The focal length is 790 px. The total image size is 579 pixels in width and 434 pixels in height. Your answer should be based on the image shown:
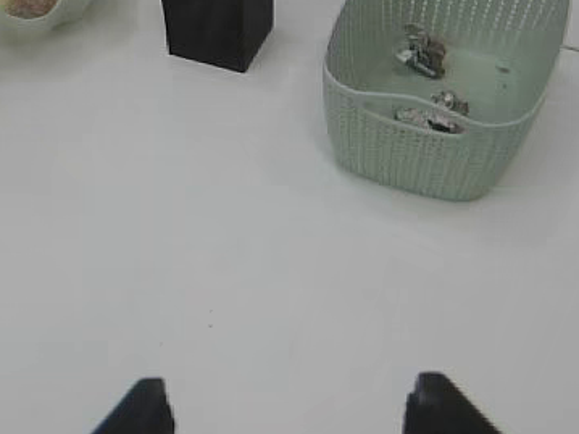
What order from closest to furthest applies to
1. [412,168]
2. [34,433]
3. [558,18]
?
1. [34,433]
2. [412,168]
3. [558,18]

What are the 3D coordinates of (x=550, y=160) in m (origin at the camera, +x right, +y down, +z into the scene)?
(0.199, -0.043, 0.605)

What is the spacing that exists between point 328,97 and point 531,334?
0.206 meters

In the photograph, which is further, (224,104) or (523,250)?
(224,104)

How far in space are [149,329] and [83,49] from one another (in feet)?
0.967

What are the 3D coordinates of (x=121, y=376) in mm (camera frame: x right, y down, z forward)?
(-103, 98, 483)

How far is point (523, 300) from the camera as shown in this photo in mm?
522

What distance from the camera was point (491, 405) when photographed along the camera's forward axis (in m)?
0.472

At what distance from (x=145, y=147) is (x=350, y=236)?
177mm

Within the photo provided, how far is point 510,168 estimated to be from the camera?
0.599 m

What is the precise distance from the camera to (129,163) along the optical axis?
600 millimetres

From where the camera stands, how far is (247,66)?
0.668 metres

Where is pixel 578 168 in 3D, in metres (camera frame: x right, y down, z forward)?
(0.218, -0.036, 0.600)

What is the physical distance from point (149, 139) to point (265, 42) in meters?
0.149

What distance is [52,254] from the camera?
54.4cm

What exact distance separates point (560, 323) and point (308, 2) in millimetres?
380

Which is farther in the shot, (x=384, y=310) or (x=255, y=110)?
(x=255, y=110)

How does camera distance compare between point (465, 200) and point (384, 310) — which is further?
point (465, 200)

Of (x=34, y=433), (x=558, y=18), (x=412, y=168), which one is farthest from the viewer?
(x=558, y=18)

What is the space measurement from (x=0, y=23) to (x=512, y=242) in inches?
18.17

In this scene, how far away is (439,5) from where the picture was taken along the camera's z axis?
0.672m

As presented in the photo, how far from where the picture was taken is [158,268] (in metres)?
0.536

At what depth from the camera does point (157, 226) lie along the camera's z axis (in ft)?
1.837
